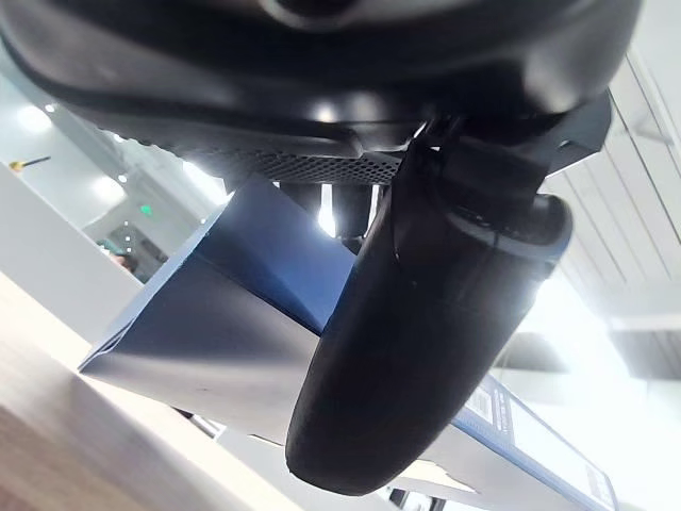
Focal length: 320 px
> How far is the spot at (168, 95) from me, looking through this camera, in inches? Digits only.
1.8
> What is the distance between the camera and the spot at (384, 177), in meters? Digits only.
0.088
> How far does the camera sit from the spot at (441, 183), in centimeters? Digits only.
4.7
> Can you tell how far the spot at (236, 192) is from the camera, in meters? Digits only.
0.100
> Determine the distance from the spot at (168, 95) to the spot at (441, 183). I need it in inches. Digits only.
1.6
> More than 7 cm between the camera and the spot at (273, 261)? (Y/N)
Y.
